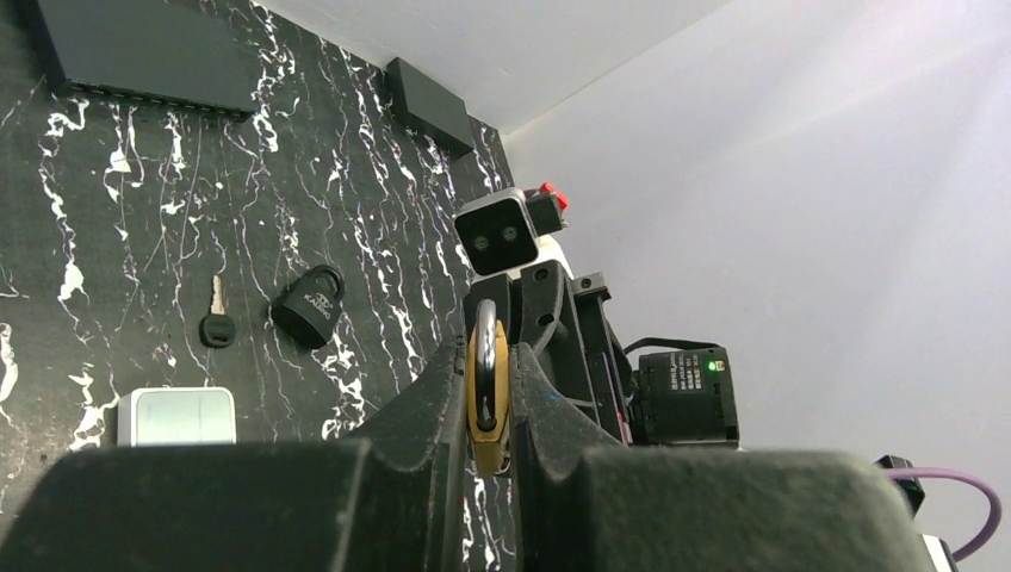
How wide must the gripper open to fit around the black padlock? No need to be exact. Write numbers in words.

Two inches

The small key is how far from the camera? No need to be exact. Write numbers in words.

Seventeen inches

